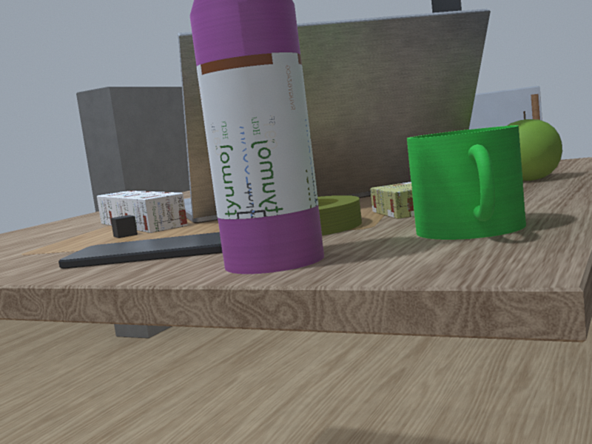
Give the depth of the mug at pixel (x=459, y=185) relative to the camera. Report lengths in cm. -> It's 49.9cm away.
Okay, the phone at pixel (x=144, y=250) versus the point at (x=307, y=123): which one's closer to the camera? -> the point at (x=307, y=123)
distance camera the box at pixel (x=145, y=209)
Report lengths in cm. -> It's roughly 76.3cm from the lens.
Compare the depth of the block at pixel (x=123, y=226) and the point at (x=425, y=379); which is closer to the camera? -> The block at pixel (x=123, y=226), it seems.
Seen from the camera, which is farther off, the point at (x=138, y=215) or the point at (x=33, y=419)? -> The point at (x=33, y=419), it's more distant.
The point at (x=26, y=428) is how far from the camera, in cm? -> Estimated at 203.2cm.
